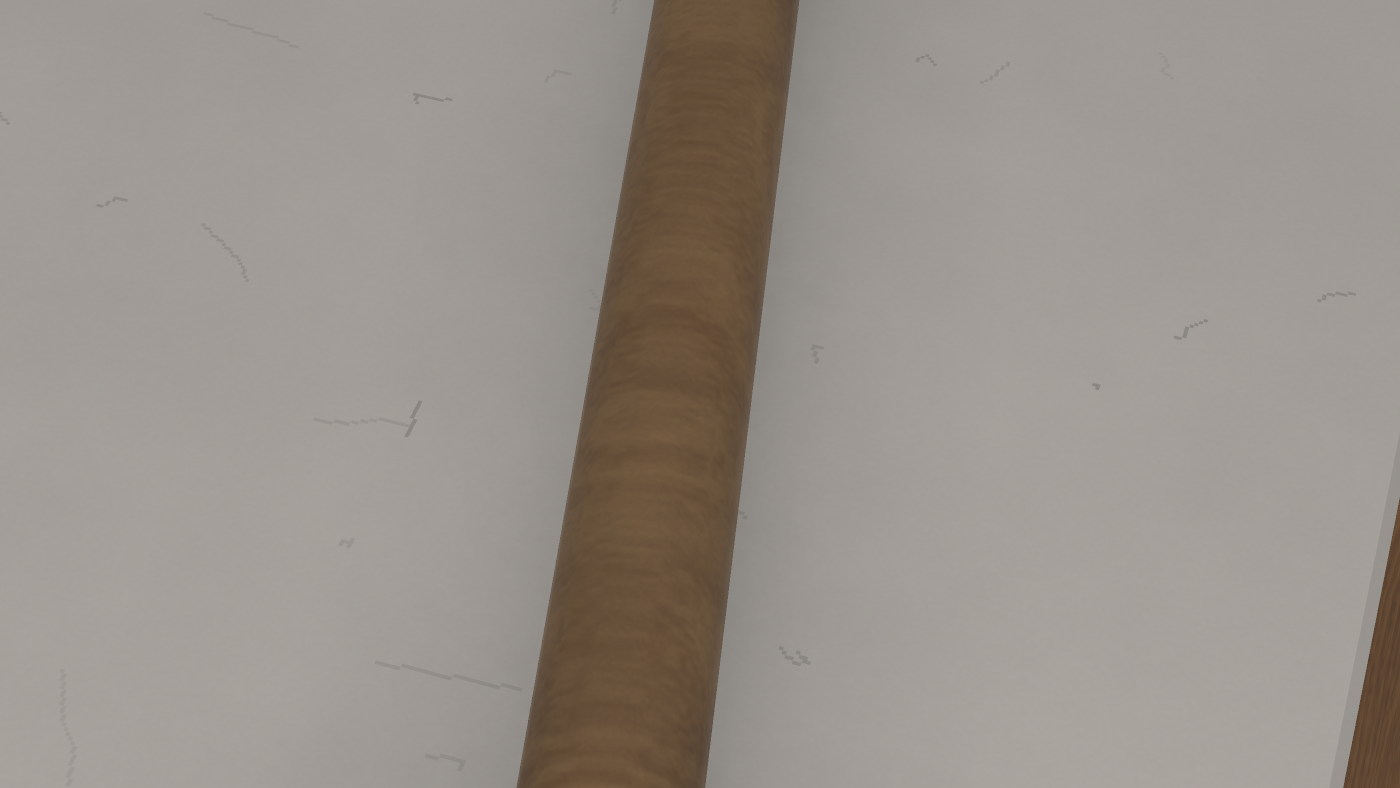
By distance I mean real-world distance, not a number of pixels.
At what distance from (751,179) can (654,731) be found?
0.355 ft

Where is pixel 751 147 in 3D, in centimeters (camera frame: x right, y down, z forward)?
(0.8, -3.9, 43.5)

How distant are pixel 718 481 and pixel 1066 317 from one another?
0.080 m

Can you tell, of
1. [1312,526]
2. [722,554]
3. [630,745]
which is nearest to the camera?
[630,745]

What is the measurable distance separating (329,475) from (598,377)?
4.6 centimetres

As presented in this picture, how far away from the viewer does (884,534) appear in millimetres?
411

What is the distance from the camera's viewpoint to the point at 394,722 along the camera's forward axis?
0.387 meters

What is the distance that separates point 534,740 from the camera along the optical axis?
361mm

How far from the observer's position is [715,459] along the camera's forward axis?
1.285 feet

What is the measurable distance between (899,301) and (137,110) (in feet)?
0.450

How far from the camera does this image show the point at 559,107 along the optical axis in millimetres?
474

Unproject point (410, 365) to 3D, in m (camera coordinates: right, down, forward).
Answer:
(-0.046, -0.005, 0.433)

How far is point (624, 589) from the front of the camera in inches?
14.60

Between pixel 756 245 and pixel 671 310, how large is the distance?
0.081 feet

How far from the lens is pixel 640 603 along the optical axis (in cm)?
36.9

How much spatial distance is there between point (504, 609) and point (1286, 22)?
0.189 meters

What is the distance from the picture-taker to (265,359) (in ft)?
1.423

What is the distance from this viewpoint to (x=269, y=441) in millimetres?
422

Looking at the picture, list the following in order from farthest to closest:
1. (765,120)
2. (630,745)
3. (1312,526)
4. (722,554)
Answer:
(765,120) > (1312,526) > (722,554) > (630,745)

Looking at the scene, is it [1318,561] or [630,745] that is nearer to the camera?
[630,745]

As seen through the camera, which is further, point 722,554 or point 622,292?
point 622,292

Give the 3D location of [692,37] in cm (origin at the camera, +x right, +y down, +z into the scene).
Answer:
(-0.1, -5.8, 44.8)

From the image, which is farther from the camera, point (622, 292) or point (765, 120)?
point (765, 120)
